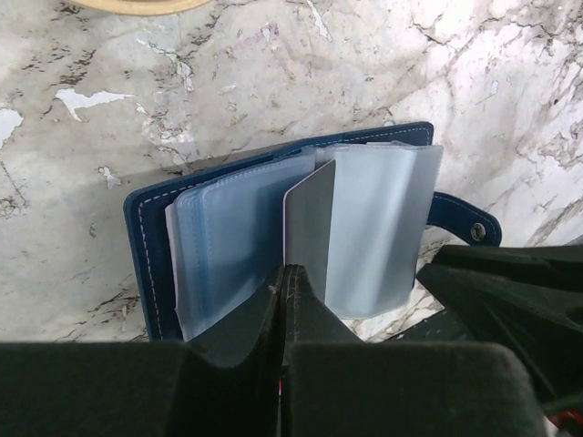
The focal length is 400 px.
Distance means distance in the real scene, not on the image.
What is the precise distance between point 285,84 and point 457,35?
10.0 centimetres

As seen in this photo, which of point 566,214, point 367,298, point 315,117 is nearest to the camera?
point 315,117

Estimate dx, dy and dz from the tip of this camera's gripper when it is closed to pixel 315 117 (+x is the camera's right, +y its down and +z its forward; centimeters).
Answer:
(1.2, -6.3, 1.8)

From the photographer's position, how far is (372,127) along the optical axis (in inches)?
7.33

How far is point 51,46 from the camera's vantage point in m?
0.112

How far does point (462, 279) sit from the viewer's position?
180 millimetres

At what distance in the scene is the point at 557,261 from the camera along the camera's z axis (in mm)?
166

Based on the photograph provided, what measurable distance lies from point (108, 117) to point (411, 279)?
0.548 feet

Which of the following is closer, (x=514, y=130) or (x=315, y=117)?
(x=315, y=117)

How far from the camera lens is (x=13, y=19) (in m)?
0.106

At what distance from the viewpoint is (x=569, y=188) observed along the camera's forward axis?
1.099 feet

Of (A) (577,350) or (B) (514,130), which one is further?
(B) (514,130)

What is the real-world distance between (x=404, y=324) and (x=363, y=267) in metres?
0.101

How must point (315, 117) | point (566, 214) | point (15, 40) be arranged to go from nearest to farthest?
point (15, 40) → point (315, 117) → point (566, 214)

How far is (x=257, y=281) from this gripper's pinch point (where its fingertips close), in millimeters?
12

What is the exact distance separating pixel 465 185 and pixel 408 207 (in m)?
0.079

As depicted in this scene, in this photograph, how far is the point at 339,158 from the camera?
17.2 cm

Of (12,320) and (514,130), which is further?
(514,130)

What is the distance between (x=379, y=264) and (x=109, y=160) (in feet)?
0.437

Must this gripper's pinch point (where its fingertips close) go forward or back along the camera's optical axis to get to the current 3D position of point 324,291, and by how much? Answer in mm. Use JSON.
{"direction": "forward", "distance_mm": 48}

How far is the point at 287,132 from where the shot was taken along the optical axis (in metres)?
0.163

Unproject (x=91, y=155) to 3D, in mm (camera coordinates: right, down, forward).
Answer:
(-64, -20, 128)

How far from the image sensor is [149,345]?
34 millimetres

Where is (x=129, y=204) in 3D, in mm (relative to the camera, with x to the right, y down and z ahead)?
(-50, -4, 124)

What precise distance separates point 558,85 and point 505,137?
5.8cm

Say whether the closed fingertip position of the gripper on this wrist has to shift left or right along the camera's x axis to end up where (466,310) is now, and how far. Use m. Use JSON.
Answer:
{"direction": "right", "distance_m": 0.085}

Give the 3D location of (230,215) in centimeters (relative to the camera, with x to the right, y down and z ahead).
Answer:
(-2.0, -0.1, 13.6)
